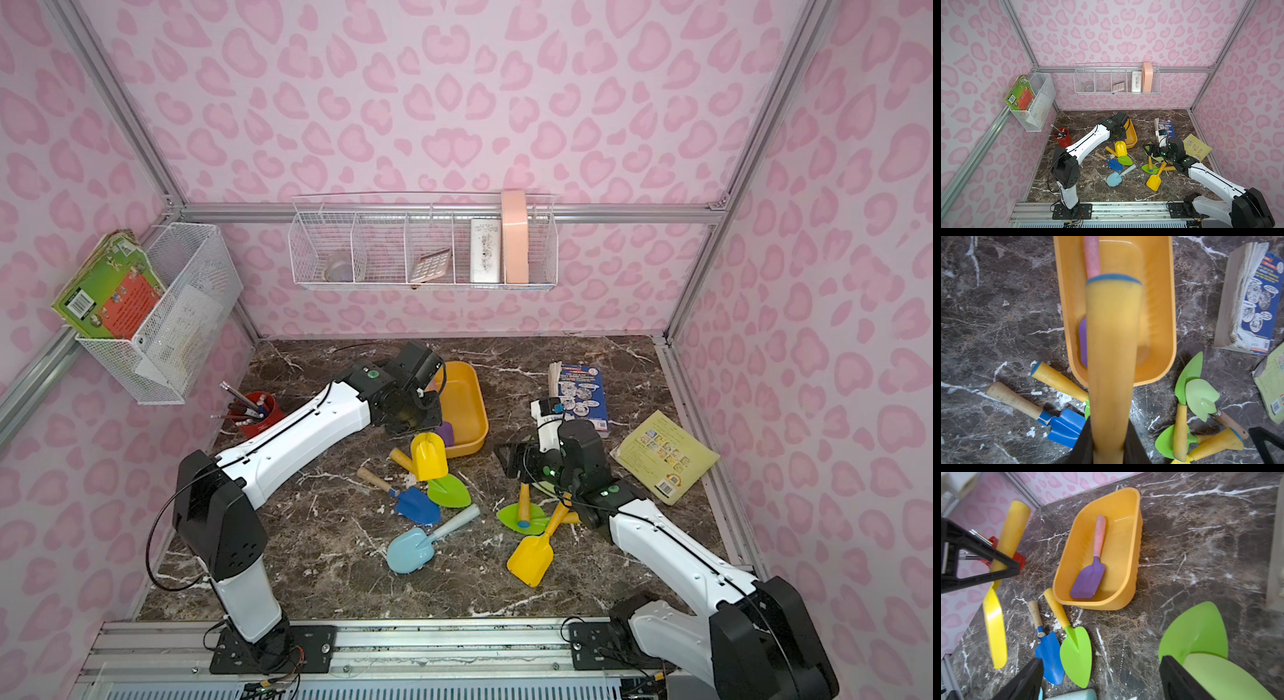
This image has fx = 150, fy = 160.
### how far r the fingers from the box at <1119, 528>
In inches, please.
12.4 inches

### how far up or down should you move the gripper, in its own frame, to line up on the pink handle at <1099, 536> in inches?
1.0 inches up

### How far in the gripper's pointing direction does the pink handle at <1099, 536> lie beyond the fingertips in inches?
11.5 inches

